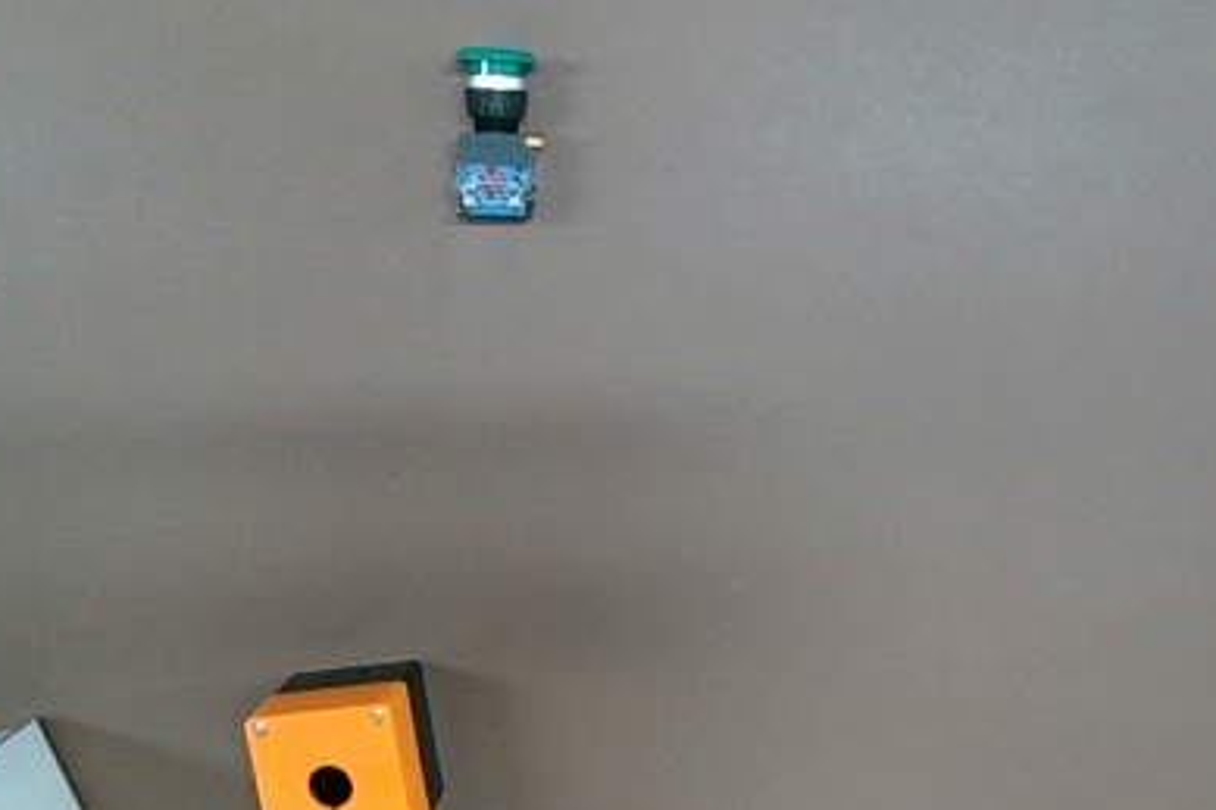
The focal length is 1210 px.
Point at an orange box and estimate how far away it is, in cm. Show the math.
Pixel: (342, 745)
Opposite edges: (256, 779), (432, 750)
Size in the image = √((432 - 256)² + (779 - 750)²) = 178 px
Physical size ≈ 8.6 cm
Distance from the camera = focal length · physical size / size in the image = 1210 · 8.6 / 178 = 58.5 cm
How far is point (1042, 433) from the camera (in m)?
0.615
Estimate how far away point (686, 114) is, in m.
0.589
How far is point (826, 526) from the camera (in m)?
0.626
